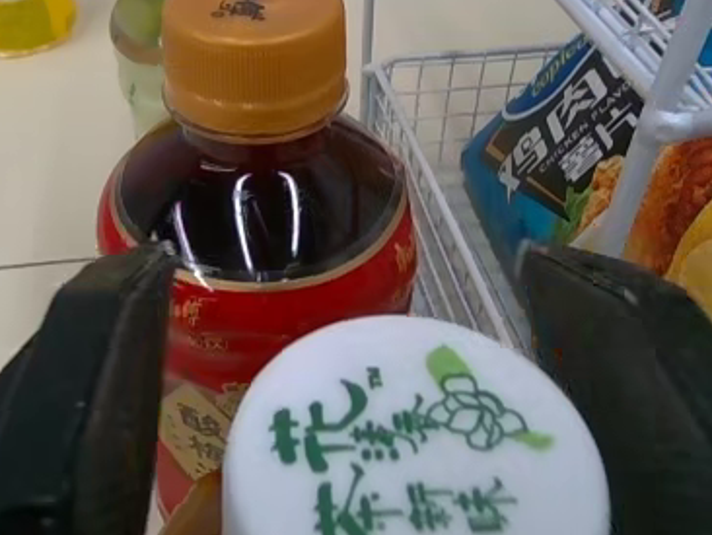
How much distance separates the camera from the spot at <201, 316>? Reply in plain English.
The spot at <201, 316> sits 12.5 cm from the camera.
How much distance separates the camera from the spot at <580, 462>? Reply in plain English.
The spot at <580, 462> sits 6.9 cm from the camera.
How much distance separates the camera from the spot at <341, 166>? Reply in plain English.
The spot at <341, 166> sits 13.2 cm from the camera.
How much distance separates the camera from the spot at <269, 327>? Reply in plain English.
The spot at <269, 327> sits 12.6 cm from the camera.
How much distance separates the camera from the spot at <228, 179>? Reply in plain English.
The spot at <228, 179> sits 12.7 cm from the camera.
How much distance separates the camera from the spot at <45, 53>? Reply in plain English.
The spot at <45, 53> sits 40.3 cm from the camera.
